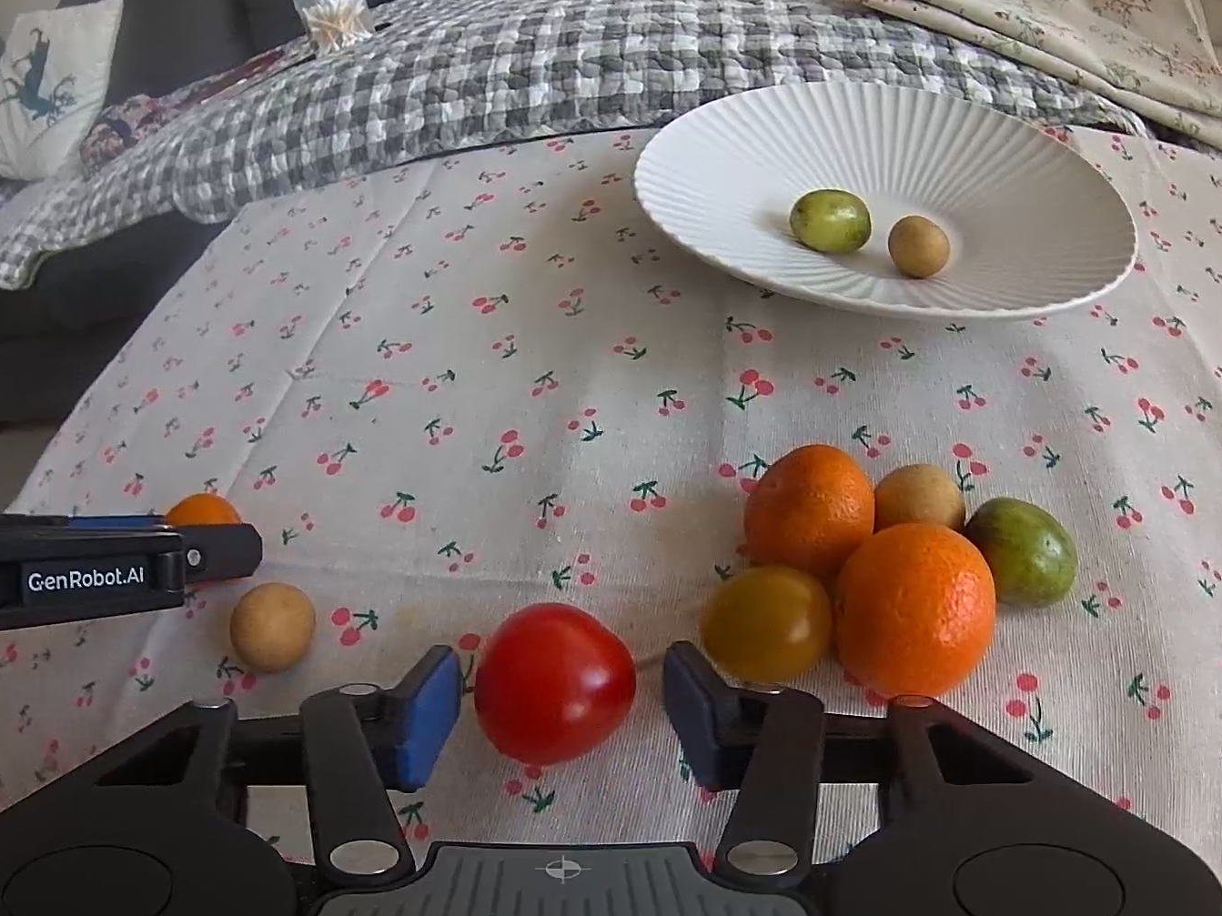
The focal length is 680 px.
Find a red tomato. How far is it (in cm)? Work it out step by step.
Position in the image: (554, 681)
Edges: (493, 746), (605, 627)
Span in pixels = sqrt((605 - 493)**2 + (746 - 627)**2) = 163 px
True span ~ 3.2 cm
Depth = focal length * true span / span in pixels = 680 * 3.2 / 163 = 13.3 cm
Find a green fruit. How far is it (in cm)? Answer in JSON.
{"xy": [830, 220], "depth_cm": 23.6}
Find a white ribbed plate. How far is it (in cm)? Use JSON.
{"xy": [746, 139], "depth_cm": 28.5}
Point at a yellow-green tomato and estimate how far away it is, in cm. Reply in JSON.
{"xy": [765, 622], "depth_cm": 15.1}
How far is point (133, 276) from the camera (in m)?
0.558
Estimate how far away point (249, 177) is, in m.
0.458
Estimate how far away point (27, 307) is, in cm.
64.5
